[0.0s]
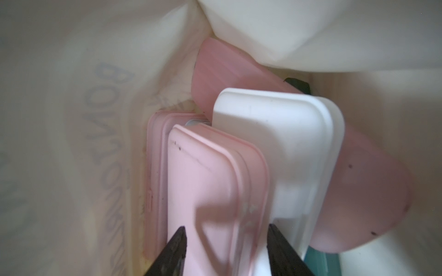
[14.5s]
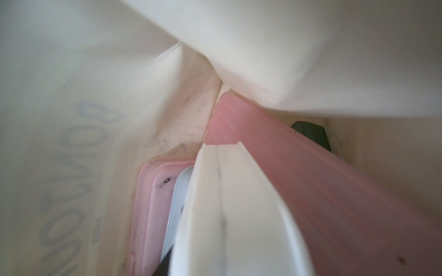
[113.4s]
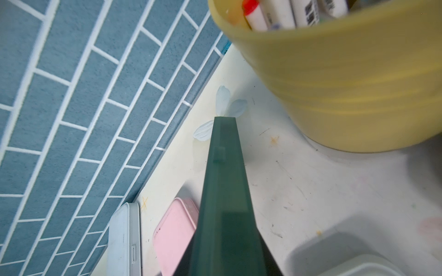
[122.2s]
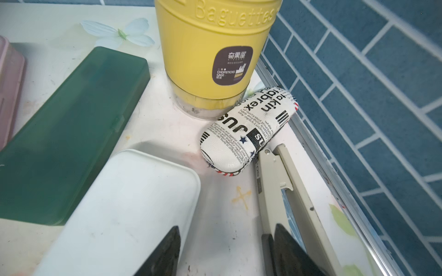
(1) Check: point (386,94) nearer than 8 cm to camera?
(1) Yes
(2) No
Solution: (2)
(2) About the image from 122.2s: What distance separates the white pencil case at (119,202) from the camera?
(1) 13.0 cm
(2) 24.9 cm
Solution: (1)
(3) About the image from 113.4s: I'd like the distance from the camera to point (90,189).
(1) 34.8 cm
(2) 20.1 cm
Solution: (1)
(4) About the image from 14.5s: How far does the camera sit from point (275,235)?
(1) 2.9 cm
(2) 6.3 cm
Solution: (2)
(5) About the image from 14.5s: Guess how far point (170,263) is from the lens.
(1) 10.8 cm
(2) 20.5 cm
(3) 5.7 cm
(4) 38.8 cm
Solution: (3)
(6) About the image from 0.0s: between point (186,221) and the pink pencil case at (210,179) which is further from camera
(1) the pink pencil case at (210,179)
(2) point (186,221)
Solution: (2)
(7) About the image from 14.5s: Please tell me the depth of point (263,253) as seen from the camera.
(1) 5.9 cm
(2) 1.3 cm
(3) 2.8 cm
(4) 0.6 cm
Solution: (1)
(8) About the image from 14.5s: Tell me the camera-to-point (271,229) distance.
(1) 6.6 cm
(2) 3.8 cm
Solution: (1)
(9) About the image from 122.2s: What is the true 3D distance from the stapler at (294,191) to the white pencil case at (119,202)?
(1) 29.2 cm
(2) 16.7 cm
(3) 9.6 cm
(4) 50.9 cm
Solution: (2)
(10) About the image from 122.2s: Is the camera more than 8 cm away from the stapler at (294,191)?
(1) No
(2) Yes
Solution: (2)
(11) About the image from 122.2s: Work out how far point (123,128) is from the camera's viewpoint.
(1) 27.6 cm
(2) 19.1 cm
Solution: (2)
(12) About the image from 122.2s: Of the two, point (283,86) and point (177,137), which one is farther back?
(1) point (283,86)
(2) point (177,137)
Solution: (1)
